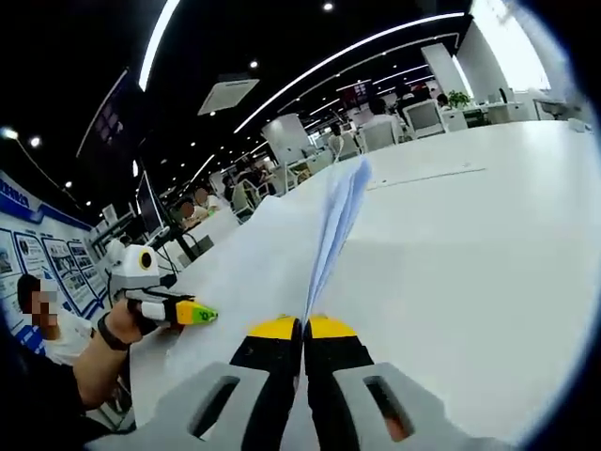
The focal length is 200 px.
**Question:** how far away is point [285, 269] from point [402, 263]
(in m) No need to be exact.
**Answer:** 0.16 m

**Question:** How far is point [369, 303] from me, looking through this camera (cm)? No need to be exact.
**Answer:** 15 cm

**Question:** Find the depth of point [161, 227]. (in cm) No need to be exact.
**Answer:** 62 cm

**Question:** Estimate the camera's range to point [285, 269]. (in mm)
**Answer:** 273 mm

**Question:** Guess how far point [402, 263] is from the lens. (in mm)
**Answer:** 174 mm

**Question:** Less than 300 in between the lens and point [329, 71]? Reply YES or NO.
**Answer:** YES

